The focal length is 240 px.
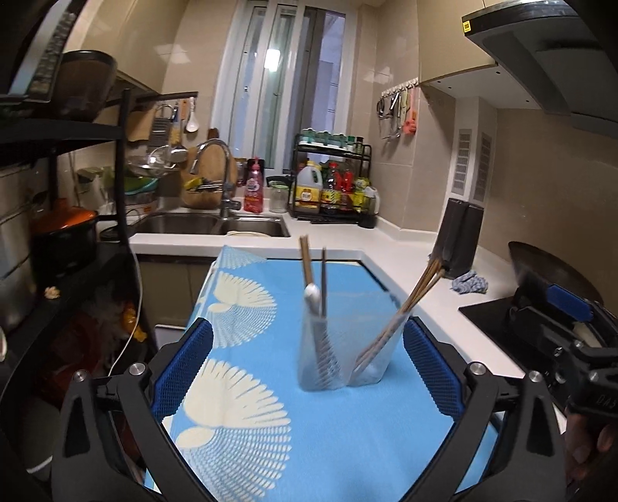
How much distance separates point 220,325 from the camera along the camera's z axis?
0.425 m

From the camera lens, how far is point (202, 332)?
97mm

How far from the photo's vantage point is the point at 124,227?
22.87 inches

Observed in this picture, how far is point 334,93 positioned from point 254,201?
0.818m

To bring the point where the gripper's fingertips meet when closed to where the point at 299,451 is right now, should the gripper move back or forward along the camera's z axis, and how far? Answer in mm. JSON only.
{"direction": "forward", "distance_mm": 92}

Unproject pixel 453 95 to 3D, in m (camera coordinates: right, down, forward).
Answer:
(0.648, -0.698, 0.749)

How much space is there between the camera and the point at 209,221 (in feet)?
3.557

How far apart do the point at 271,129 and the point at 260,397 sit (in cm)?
131.5

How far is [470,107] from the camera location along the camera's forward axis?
0.702 meters

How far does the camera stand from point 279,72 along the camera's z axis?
1.096m

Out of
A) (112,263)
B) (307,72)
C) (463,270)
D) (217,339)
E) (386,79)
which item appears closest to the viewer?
(217,339)

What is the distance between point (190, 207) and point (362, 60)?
4.302 ft

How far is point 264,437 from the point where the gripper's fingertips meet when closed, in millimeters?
241

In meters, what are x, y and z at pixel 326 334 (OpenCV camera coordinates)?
(0.022, 0.106, 0.290)

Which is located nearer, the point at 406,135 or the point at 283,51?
the point at 406,135

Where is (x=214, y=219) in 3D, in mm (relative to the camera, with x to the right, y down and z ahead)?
(-458, -155, 1077)

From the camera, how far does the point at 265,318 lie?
19.04 inches

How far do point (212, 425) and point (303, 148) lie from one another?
1122mm

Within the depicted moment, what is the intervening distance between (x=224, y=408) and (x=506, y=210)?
1124 millimetres

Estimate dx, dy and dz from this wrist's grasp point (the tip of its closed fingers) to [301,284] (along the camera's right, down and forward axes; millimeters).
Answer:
(-22, 53, 504)

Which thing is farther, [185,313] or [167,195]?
[167,195]

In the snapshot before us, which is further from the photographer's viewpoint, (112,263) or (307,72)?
(307,72)

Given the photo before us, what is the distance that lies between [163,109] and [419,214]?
4.577ft

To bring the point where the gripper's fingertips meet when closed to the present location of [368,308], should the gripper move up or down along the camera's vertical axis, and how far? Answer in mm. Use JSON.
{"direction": "down", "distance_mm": 47}

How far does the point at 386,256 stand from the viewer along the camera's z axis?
783 millimetres

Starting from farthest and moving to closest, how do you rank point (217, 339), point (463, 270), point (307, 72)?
point (307, 72), point (463, 270), point (217, 339)

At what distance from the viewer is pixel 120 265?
0.565m
